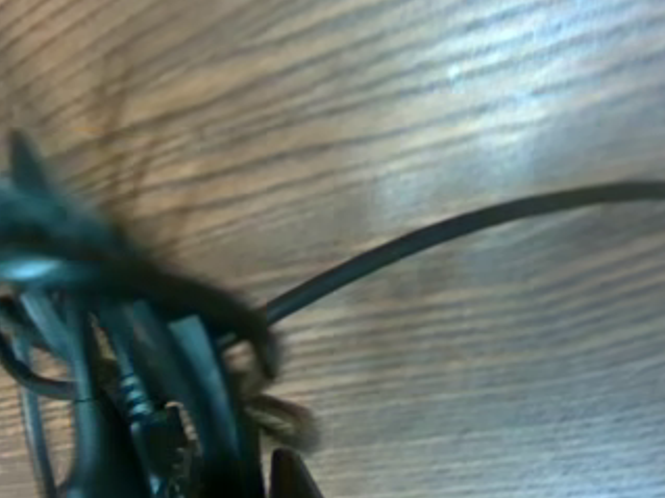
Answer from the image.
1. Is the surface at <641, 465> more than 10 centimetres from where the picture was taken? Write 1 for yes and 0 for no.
1
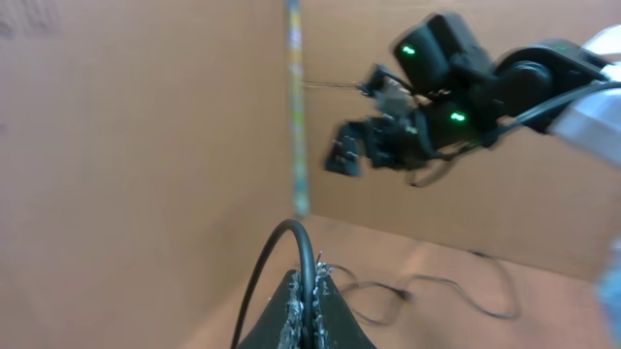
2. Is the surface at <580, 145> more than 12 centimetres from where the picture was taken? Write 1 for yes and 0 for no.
1
